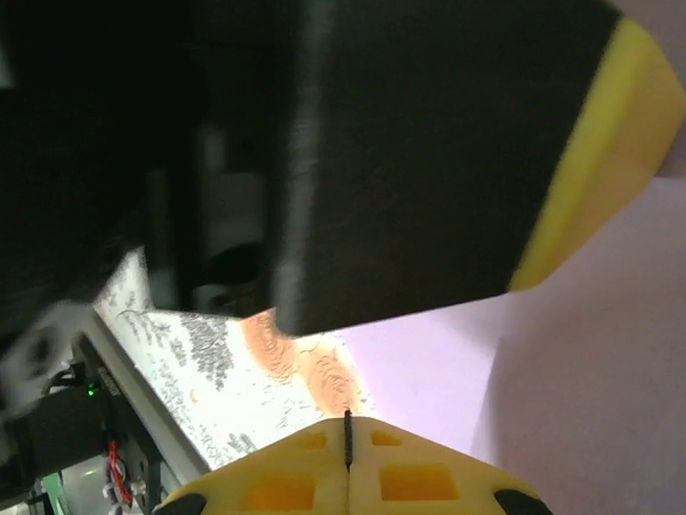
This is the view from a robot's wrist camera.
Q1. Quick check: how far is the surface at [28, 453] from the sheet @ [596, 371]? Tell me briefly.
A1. 39.8 cm

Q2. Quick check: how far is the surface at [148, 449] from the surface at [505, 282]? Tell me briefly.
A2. 34.4 cm

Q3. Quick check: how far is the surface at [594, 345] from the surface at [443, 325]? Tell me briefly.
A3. 3.7 cm

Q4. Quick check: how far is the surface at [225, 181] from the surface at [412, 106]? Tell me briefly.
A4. 2.7 cm

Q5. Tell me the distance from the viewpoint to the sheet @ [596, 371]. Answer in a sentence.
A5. That's 9.4 cm.

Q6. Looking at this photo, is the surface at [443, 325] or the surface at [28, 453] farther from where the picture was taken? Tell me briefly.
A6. The surface at [28, 453].

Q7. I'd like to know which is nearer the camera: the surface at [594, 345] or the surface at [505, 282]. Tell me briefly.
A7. The surface at [505, 282].

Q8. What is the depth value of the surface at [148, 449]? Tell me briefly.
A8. Around 33.2 cm.

